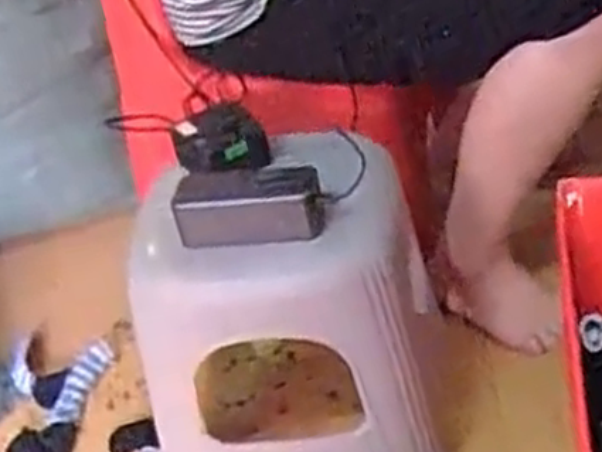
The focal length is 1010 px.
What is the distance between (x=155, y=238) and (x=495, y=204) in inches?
17.88

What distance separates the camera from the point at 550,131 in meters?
1.181

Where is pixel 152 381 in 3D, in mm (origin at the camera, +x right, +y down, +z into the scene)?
(-148, 157, 1040)

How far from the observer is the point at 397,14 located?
118.5cm

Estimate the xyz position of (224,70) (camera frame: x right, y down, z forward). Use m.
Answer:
(-0.091, -0.189, 1.255)

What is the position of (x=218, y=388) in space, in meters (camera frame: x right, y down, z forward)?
(-0.101, 0.202, 1.266)

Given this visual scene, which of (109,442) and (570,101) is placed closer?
(570,101)

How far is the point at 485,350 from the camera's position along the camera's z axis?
1.241 meters

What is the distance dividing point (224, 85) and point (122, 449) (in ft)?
1.519

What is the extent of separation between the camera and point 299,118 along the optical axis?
1261mm

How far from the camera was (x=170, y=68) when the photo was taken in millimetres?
1295

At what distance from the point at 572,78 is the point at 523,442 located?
415 millimetres

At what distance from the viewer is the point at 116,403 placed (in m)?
1.321

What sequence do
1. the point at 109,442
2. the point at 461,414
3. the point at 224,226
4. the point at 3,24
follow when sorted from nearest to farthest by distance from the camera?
1. the point at 224,226
2. the point at 461,414
3. the point at 109,442
4. the point at 3,24

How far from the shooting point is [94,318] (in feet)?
4.799

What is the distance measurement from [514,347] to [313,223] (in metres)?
0.409

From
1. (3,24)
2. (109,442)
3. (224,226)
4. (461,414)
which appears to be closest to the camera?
(224,226)

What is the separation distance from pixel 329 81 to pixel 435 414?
16.51 inches

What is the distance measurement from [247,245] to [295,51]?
33.1cm

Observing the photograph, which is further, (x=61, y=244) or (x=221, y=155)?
(x=61, y=244)

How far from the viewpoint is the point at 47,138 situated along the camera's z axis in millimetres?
1594

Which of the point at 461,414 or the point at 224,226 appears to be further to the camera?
the point at 461,414

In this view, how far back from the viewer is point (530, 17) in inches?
45.39
